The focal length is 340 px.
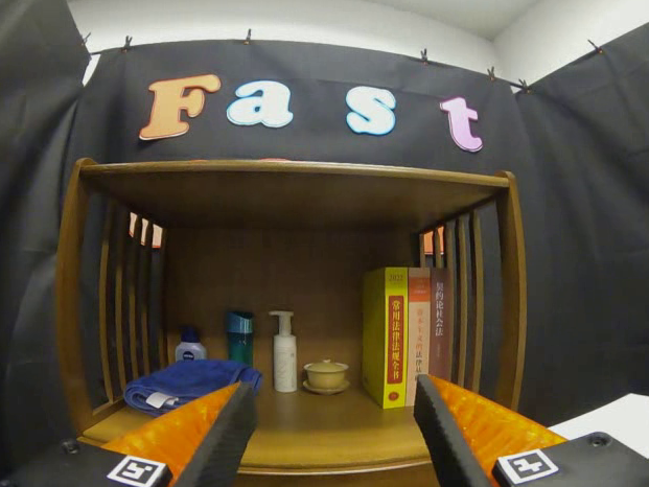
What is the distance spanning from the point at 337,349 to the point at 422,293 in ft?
1.030

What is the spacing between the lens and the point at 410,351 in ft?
2.176

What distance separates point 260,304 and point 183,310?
0.207m

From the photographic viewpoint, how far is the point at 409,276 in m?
0.685

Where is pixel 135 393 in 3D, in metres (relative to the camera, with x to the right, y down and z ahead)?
(-0.368, 0.330, 0.511)

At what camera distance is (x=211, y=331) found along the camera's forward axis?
2.648 ft

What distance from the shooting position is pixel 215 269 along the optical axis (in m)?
0.834

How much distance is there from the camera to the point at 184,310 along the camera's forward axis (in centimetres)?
80.4

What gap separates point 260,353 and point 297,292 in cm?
21.1

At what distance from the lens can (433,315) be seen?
2.232 feet

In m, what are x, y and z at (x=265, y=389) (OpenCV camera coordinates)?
(-0.155, 0.434, 0.791)

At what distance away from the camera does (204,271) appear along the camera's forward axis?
0.828 metres

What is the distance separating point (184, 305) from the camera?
0.806 m

